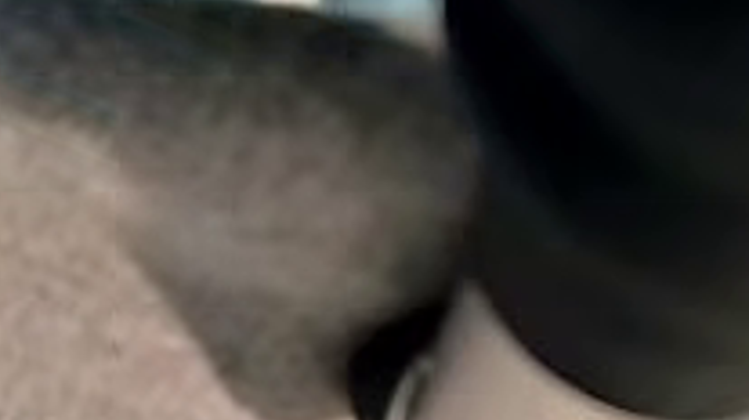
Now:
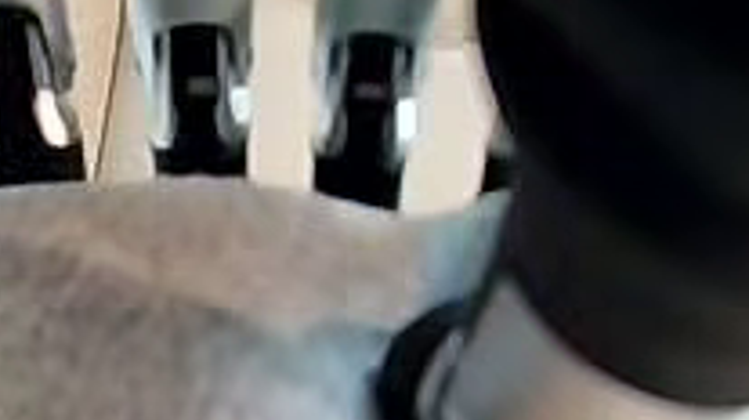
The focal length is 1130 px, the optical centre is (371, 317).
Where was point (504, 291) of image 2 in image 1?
on the gripper
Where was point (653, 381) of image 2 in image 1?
on the gripper
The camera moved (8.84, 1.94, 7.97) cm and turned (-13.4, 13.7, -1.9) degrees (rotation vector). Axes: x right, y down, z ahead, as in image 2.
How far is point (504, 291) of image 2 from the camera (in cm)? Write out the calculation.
In image 1: it moves with the camera, so can't triangulate
Depth ≈ 8.9 cm
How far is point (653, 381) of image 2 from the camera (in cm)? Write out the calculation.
In image 1: it moves with the camera, so can't triangulate
Depth ≈ 8.4 cm
